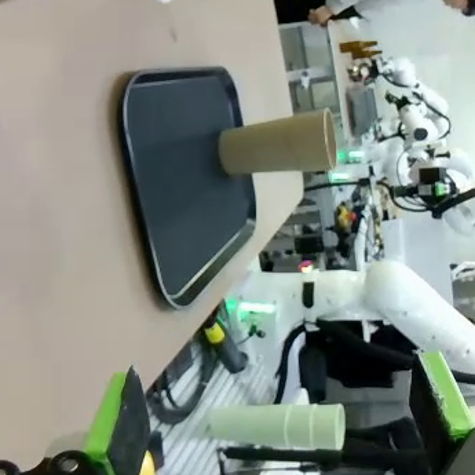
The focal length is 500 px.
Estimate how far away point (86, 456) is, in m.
0.091
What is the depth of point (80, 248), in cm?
40.7
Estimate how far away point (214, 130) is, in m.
0.703
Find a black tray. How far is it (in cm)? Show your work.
Location: (193, 211)
Edge pixels: (171, 70), (208, 283)
Size in the image = √((208 - 171)² + (283 - 70)²) = 216 px
True size ≈ 26.2 cm
Depth = focal length · true size / size in the image = 500 · 26.2 / 216 = 60.6 cm
